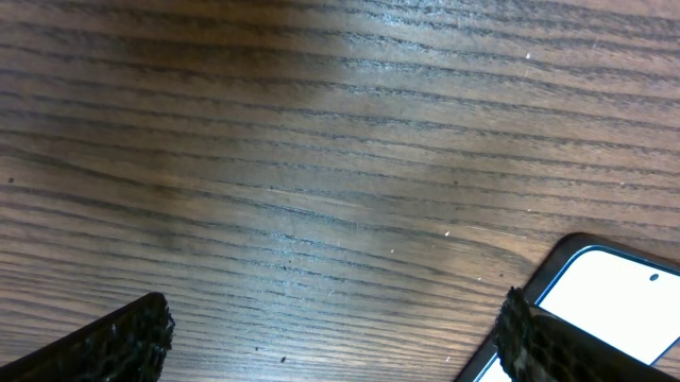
Distance the end effector must still advance to come level with the phone? (in millimetres) Roughly is fine. Just the number.
27
what's the side-to-side gap from the fingers to the phone
(in millimetres) Roughly is fine. Just the number. Use signs: + is right.
+96
